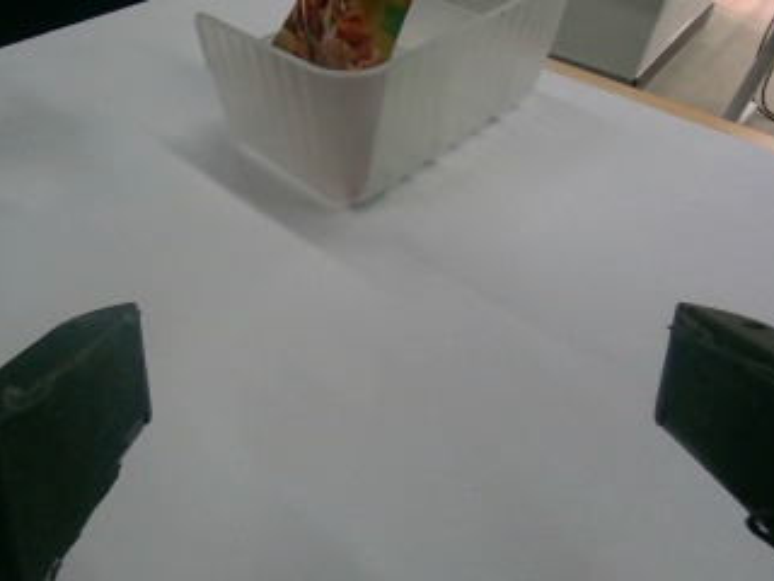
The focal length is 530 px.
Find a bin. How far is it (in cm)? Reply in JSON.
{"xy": [376, 102], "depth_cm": 26.2}
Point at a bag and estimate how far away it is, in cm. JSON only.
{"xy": [347, 25], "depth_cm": 28.1}
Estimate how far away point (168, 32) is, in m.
0.488
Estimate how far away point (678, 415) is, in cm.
8.4
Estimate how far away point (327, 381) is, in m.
0.243
